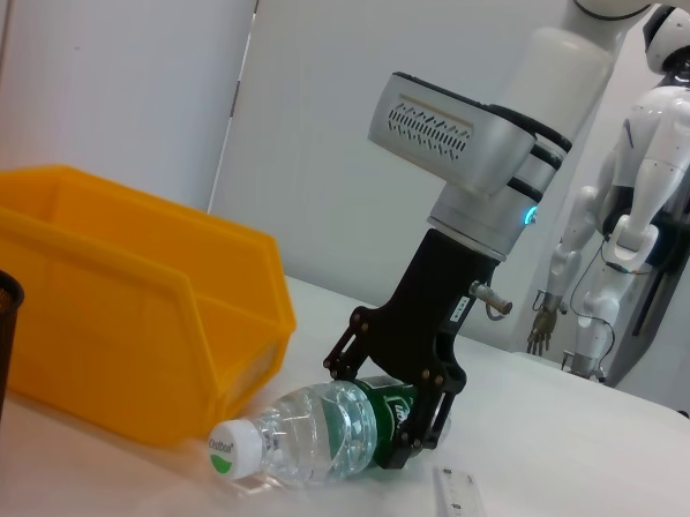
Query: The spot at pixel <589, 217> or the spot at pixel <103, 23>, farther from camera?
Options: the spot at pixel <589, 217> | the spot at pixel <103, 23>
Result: the spot at pixel <589, 217>
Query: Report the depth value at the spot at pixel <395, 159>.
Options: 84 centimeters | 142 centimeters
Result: 84 centimeters
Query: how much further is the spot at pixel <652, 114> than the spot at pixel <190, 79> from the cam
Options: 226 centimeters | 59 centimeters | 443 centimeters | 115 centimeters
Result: 115 centimeters
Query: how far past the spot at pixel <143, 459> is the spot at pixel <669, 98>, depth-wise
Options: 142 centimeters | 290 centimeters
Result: 142 centimeters
